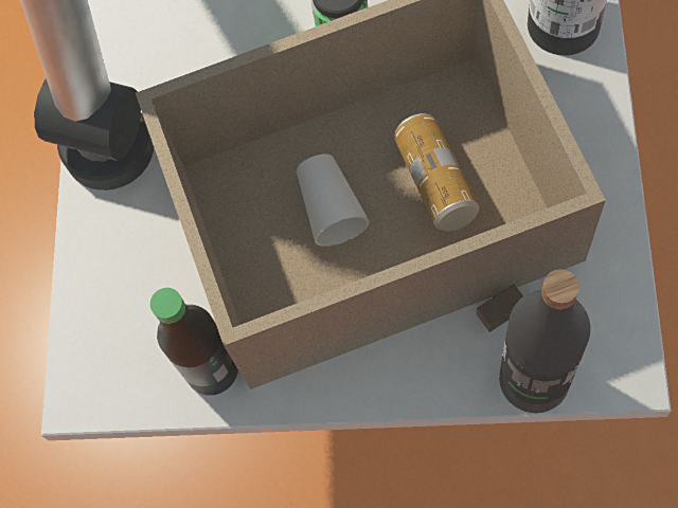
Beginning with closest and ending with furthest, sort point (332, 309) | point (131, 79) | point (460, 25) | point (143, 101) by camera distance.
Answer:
point (332, 309) → point (143, 101) → point (460, 25) → point (131, 79)

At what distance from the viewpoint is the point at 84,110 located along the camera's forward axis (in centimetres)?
126.5

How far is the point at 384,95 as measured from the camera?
1396 mm

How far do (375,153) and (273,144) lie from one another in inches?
4.81

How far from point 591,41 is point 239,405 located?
23.58 inches

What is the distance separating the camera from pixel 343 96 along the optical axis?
1.372 m

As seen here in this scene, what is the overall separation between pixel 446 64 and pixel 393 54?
9.2 centimetres

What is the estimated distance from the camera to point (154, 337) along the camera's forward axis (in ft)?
4.307

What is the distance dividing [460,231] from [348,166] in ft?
0.506

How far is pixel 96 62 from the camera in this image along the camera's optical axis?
1228 mm

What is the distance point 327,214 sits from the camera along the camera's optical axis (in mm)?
1278

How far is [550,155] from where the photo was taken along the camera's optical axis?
1.230m

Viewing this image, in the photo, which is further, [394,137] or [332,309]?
[394,137]

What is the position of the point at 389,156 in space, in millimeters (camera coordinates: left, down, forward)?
(-59, -115, 1367)

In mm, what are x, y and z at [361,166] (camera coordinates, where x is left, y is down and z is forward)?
(-27, -102, 1365)

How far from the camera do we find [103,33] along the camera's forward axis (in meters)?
1.464

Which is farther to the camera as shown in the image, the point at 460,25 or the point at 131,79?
the point at 131,79
